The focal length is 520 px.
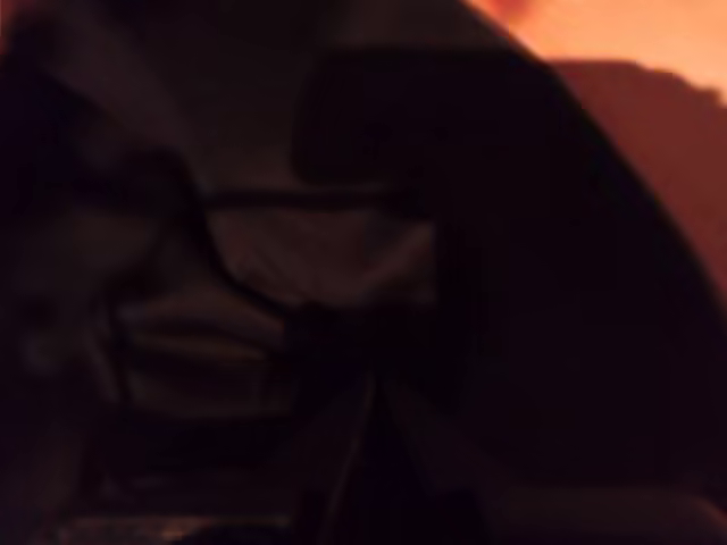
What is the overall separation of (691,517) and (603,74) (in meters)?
0.115

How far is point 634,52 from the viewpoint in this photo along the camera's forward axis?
0.132m

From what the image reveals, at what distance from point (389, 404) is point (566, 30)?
108 millimetres

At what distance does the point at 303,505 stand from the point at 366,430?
5.0cm

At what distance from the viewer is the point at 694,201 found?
128 mm

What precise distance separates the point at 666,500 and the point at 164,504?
0.176ft

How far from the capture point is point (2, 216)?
0.177 metres

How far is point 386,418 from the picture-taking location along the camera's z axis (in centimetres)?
11.4

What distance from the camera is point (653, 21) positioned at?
0.130 metres

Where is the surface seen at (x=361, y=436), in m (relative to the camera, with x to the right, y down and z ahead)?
(-0.002, 0.033, 0.102)

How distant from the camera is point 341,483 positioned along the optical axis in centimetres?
8.1

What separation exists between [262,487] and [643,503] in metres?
0.041

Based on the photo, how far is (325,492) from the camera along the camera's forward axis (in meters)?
0.073

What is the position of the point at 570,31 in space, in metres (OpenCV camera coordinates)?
(0.053, -0.064, 0.137)

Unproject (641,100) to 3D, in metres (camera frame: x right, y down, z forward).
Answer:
(0.068, -0.044, 0.131)

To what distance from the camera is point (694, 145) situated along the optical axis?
0.127 m

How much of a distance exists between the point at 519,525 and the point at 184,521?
0.111 feet

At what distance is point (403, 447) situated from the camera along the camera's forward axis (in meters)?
0.095
